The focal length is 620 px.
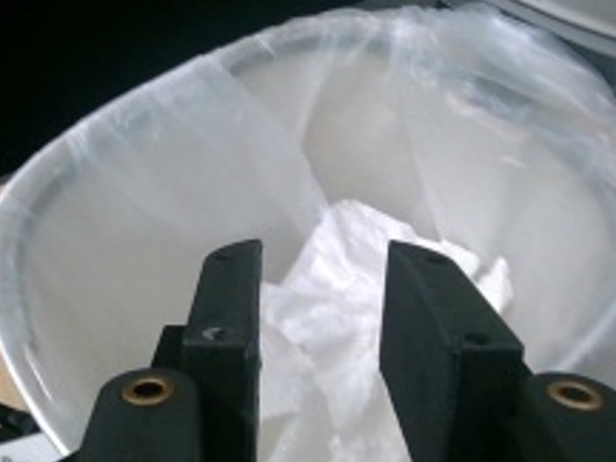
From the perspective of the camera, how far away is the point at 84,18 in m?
1.23

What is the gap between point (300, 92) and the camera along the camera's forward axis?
28.0cm

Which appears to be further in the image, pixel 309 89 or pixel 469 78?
pixel 309 89

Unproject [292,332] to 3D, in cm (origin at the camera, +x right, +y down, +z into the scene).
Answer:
(-0.7, 4.1, 25.0)

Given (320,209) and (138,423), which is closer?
(138,423)

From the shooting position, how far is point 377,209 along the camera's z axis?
1.009ft

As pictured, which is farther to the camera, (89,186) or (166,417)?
(89,186)

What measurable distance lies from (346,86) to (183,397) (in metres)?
0.23

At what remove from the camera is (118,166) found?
24.3 centimetres

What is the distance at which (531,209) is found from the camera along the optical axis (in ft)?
0.81

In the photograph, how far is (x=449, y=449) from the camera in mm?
77

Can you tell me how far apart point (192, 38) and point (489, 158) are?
1.29 m

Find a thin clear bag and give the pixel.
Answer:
(571,129)

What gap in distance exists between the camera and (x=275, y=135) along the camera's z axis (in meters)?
0.28

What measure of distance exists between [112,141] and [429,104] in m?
0.13

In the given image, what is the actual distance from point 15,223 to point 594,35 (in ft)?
0.68

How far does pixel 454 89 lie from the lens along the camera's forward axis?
0.829 feet

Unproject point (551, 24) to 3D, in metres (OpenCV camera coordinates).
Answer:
(0.085, -0.072, 0.226)
